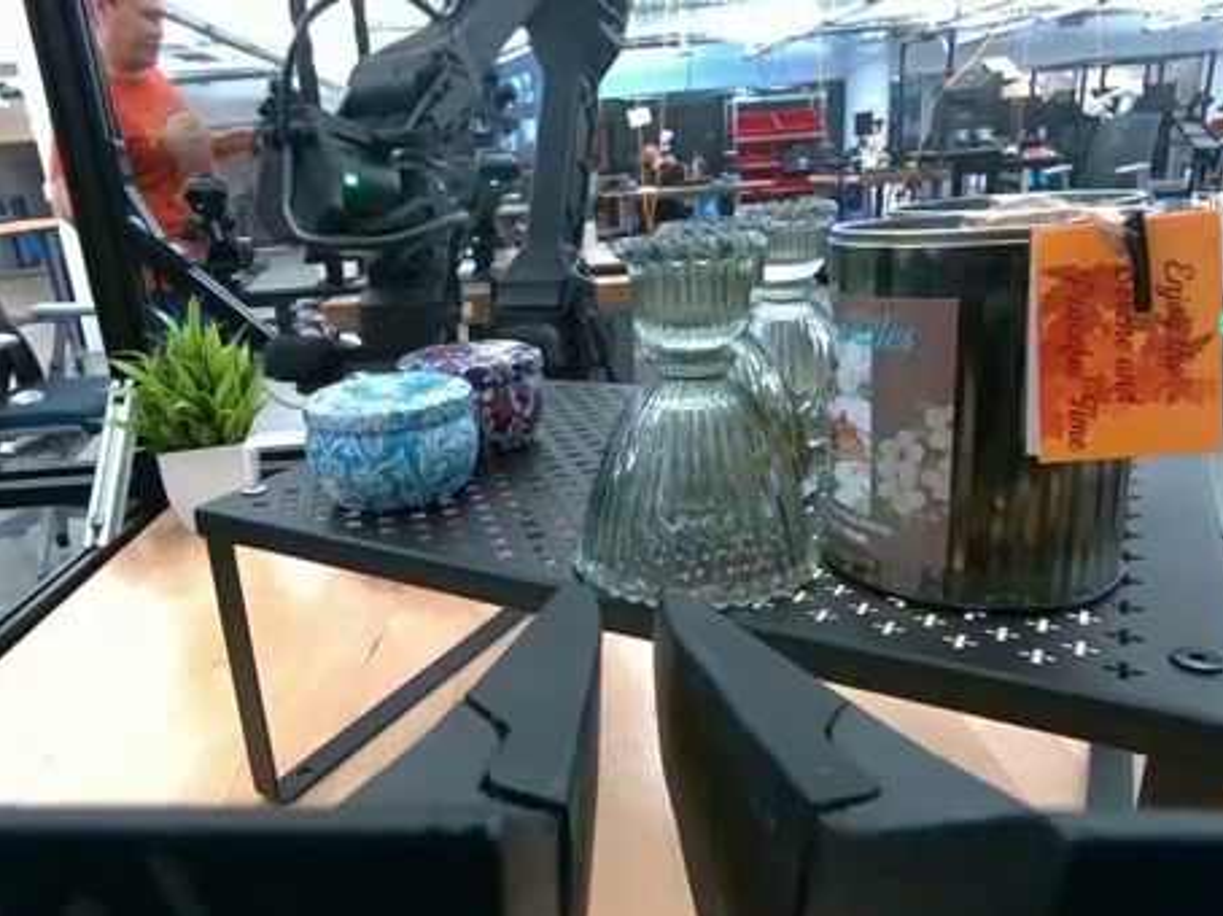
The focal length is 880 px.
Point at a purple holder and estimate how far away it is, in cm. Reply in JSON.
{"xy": [497, 365], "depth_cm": 34.0}
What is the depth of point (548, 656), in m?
0.084
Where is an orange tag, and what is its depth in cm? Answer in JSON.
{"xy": [1127, 367], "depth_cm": 18.1}
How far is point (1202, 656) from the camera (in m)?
0.192
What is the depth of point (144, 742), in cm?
42.0
